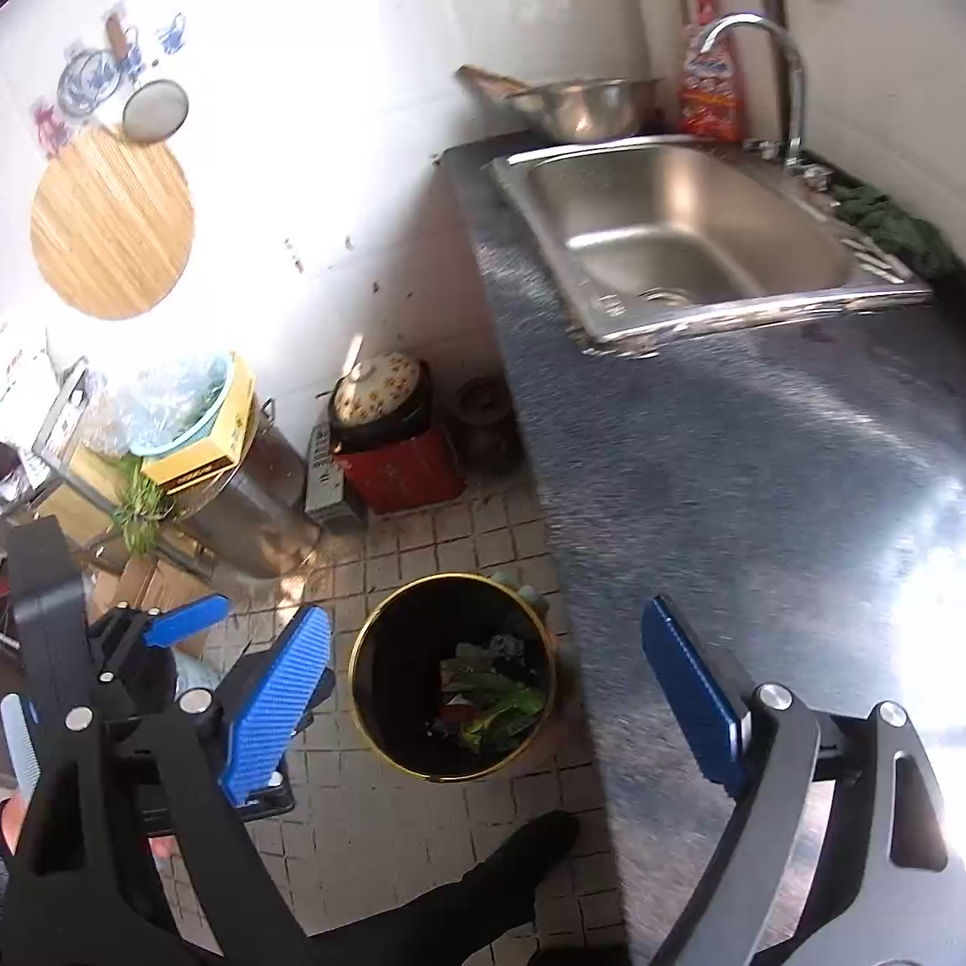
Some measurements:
[request] Give an estimate of the overall length of the lid near 380,383.
[reply] About 22.8cm.
[request] From the camera's point of view, is the white tiled backsplash near 313,192 or the lid near 380,383 farther away?
[reply] The lid.
